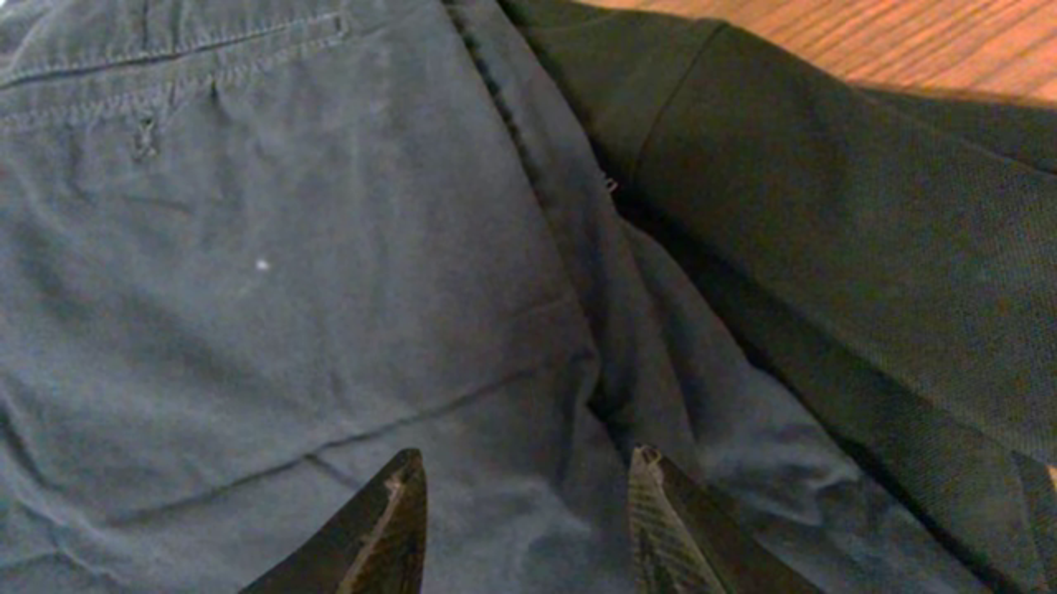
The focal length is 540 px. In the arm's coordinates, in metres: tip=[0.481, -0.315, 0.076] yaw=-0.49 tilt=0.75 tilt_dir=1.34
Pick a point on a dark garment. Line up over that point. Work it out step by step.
Dark garment: pixel (332, 274)
Going straight down, the gripper lands at: (566, 480)
Error right in the picture ≈ -0.067 m
Error up in the picture ≈ 0.057 m
Picture right, in the arm's axes = (cos(yaw), sin(yaw)) = (cos(-0.49), sin(-0.49)) = (0.882, -0.471)
Picture up, in the arm's axes = (-sin(yaw), cos(yaw)) = (0.471, 0.882)
Move = error right × picture right + error up × picture up = -0.067 × (0.882, -0.471) + 0.057 × (0.471, 0.882) = (-0.032, 0.082) m
Goal = tip + move = (0.481, -0.315) + (-0.032, 0.082) = (0.449, -0.233) m
Distance to move = √((-0.032)² + 0.082²) = 0.088 m
Lined up to begin with (within 0.02 m)? 0.088 ≥ 0.02, so no
